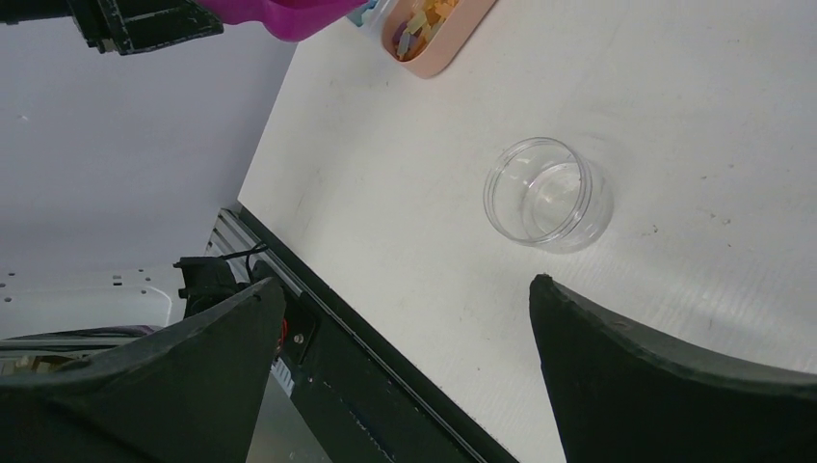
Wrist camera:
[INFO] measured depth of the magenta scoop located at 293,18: 38 centimetres
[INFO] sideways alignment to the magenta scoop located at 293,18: left: 10 centimetres
